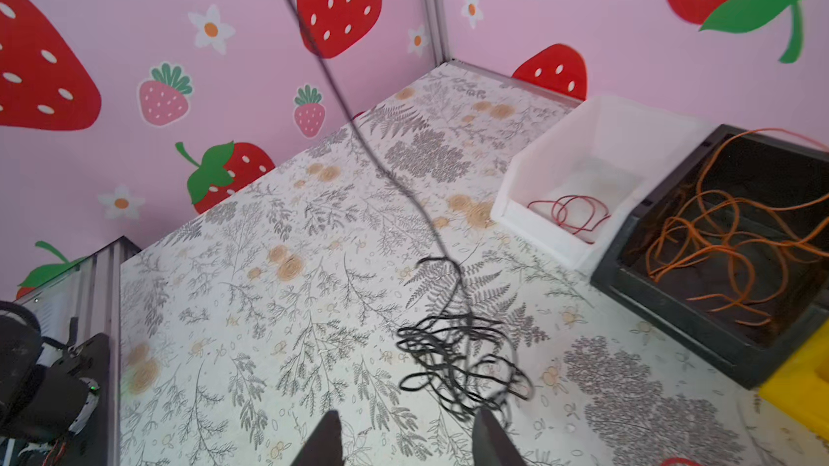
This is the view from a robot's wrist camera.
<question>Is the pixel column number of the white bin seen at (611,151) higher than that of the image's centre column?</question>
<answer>yes</answer>
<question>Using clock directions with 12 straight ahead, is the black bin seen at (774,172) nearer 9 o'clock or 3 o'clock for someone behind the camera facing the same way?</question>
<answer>3 o'clock</answer>
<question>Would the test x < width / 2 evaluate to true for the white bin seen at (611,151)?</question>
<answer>no</answer>
